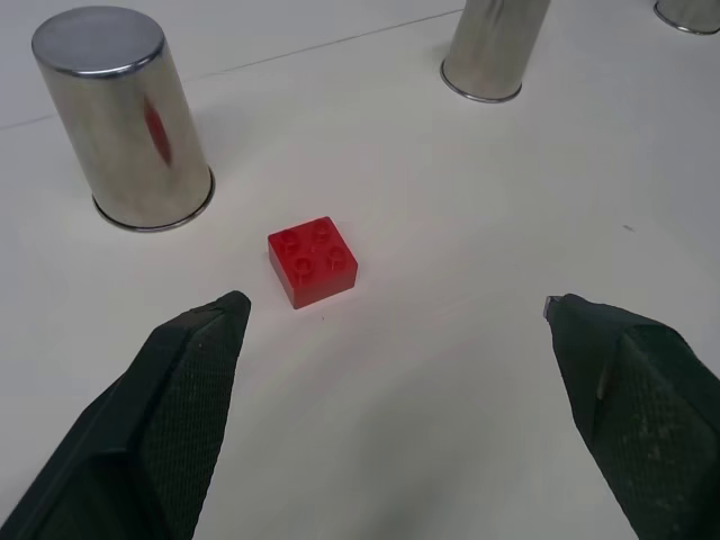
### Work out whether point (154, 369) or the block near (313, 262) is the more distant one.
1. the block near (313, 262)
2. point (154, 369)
1

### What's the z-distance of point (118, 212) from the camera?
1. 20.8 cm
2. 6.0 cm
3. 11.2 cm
1

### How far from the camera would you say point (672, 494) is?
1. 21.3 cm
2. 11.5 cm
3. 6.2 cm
3

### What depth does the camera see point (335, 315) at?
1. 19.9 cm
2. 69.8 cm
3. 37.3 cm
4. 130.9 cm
1

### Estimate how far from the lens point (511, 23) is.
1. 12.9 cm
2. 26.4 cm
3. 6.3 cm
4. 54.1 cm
2

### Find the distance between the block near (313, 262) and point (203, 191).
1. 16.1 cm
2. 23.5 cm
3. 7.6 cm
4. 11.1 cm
3

